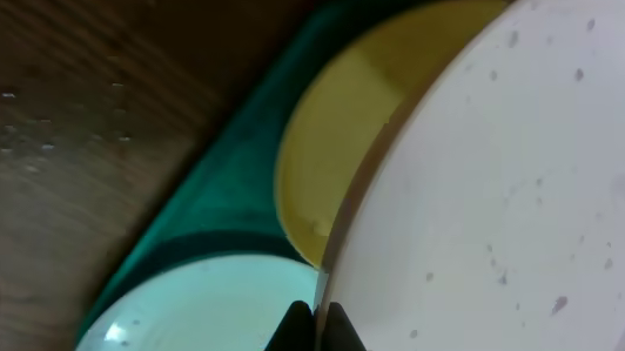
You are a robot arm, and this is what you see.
Give me the depth of the point at (x=267, y=14). Report lengths in centimeters. Answer in a sentence.
Answer:
The z-distance from the camera to the point at (x=267, y=14) is 19.0 cm.
Give me the depth of the point at (x=188, y=237). Report lengths in centimeters. Answer in a sentence.
Answer:
The z-distance from the camera to the point at (x=188, y=237) is 22.9 cm.
Give me the depth of the point at (x=130, y=174). Report lengths in centimeters. Answer in a sentence.
Answer:
The z-distance from the camera to the point at (x=130, y=174) is 20.6 cm.
Give me the depth of the point at (x=257, y=67). Report lengths in centimeters. Answer in a sentence.
Answer:
The z-distance from the camera to the point at (x=257, y=67) is 20.0 cm.
Give me the depth of the point at (x=327, y=13). Report lengths in centimeters. Answer in a sentence.
Answer:
The z-distance from the camera to the point at (x=327, y=13) is 19.6 cm.
